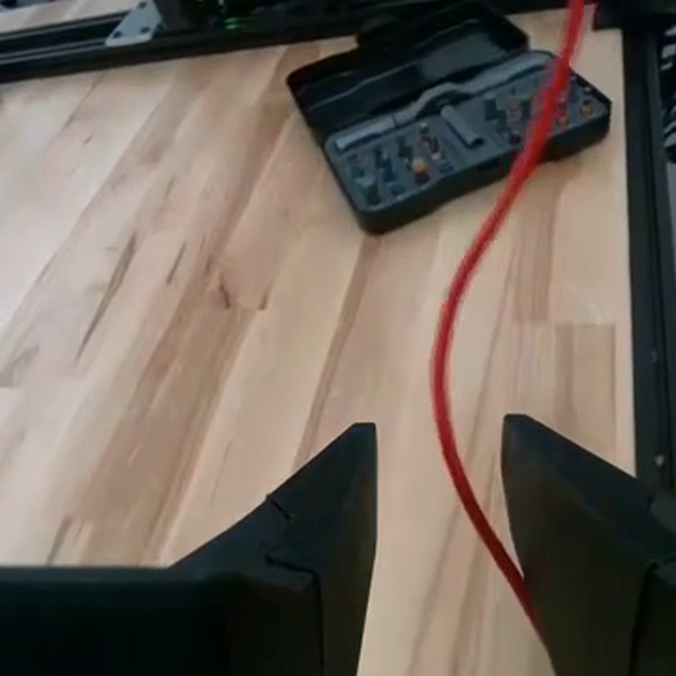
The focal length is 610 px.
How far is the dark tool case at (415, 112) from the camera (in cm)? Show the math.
Actual span ≈ 15.3 cm
Edges: (326, 157), (537, 51)
Apparent span = √((537 - 326)² + (157 - 51)²) = 236 px
Depth = focal length · actual span / apparent span = 610 · 15.3 / 236 = 39.5 cm
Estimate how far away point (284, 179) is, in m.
0.40
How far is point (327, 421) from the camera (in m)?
0.28
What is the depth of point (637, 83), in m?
0.38
